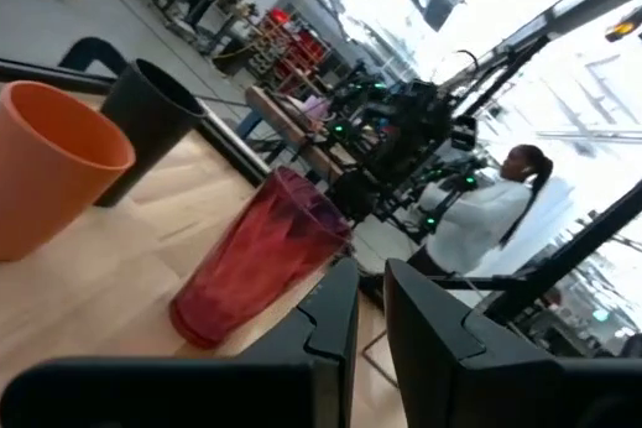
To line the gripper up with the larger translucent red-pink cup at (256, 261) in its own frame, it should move 75 millimetres left and 88 millimetres down.
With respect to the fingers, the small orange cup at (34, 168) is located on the left.
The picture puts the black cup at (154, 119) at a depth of 344 millimetres.
